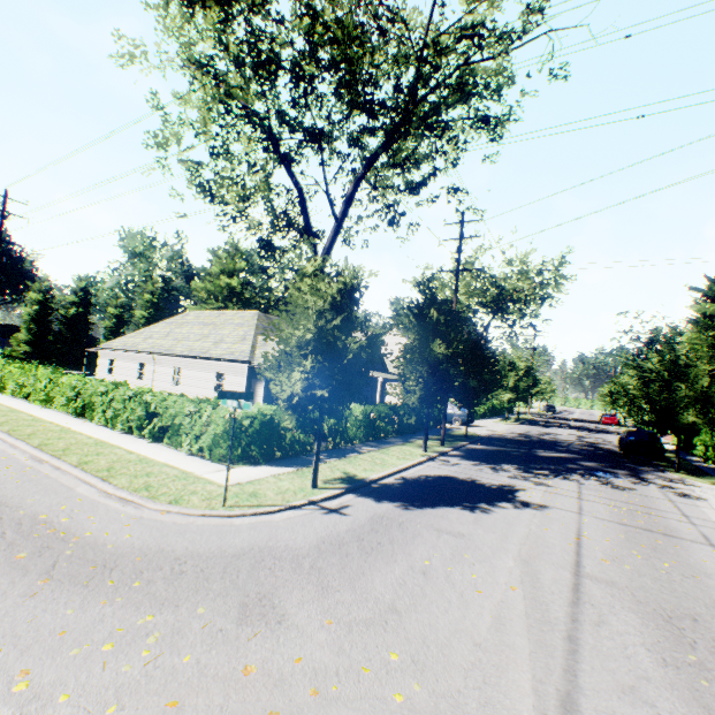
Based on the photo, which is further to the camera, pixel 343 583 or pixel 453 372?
pixel 453 372

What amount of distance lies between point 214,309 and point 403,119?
54.8 meters

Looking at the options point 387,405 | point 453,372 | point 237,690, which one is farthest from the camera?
point 387,405

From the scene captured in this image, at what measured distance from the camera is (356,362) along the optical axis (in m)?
9.74

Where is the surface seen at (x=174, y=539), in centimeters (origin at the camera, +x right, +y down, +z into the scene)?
(-319, 318, 639)

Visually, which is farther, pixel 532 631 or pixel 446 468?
pixel 446 468

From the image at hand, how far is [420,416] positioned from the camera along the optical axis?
22.8 metres

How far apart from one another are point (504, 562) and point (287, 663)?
456 centimetres

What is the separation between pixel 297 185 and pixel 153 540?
16.5m

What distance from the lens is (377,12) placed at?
44.7 feet

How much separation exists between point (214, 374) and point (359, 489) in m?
18.6

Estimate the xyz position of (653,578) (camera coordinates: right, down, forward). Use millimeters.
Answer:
(5450, 4084, 6791)

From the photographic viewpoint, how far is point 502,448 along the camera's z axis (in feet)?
67.2

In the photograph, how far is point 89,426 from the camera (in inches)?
577

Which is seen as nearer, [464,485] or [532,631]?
[532,631]

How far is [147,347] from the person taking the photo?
3093cm

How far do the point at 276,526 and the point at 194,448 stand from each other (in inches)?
217

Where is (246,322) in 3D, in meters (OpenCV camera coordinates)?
(-8.96, -2.75, 29.80)

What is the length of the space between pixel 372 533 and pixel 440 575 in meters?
1.75

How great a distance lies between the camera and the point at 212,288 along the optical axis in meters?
64.1

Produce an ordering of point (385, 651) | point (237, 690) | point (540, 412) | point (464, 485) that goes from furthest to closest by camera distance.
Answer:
point (540, 412), point (464, 485), point (385, 651), point (237, 690)

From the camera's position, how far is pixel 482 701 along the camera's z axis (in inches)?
146

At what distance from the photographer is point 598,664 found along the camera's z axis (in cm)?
441
